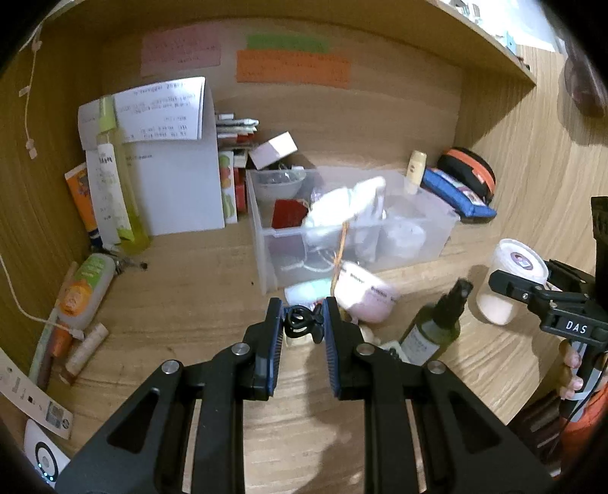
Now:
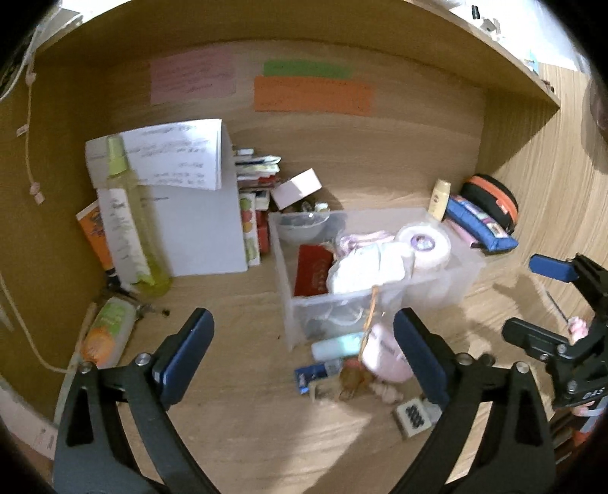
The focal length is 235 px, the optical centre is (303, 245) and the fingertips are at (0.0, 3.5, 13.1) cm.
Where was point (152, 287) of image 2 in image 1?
[132, 245]
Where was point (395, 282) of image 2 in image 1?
[365, 218]
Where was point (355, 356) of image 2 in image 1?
[328, 295]
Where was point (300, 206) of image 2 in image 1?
[276, 167]
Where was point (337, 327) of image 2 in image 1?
[311, 273]
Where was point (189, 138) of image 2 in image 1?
[175, 94]
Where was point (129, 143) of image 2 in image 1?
[119, 102]
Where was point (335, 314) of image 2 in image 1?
[309, 262]
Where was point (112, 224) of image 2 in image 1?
[98, 181]
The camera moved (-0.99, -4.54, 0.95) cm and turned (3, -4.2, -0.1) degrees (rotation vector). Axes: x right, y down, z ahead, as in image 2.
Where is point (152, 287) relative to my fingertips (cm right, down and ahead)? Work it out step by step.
Match in image 1: (132, 245)
Lens distortion: too large to triangulate
Estimated depth ~ 26.4 cm
Right of the camera ~ -20.2 cm
Down from the camera ~ 5.7 cm
Offset = (right, down, depth) - fingertips = (-20.2, 5.7, 26.4) - (0.0, 3.5, 13.1) = (-20.2, 2.2, 13.3) cm
Would the fingertips close on that exact spot? no
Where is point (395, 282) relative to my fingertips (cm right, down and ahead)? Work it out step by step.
Match in image 1: (365, 218)
Lens distortion: small
With the camera's turn undone = (365, 218) rotated by (-3, 4.2, 0.1) degrees = (384, 230)
Parallax in y = 230 - 282 = -52 px
Pixels from centre = 230 - 245 = -15 px
Depth = (focal length * move down - pixels from centre * move ahead) / parallax = (235 * (-4.54) - (-15) * 0.95) / (-52) = (-1066.9 - (-14.25)) / (-52) = -1052.65 / (-52) = 20.2 cm
Right of the camera ~ 8.4 cm
Down from the camera ~ 3.4 cm
Offset = (right, down, depth) - fingertips = (8.4, 3.4, 20.2) - (0.0, 3.5, 13.1) = (8.4, -0.1, 7.1) cm
Would the fingertips close on that exact spot? no
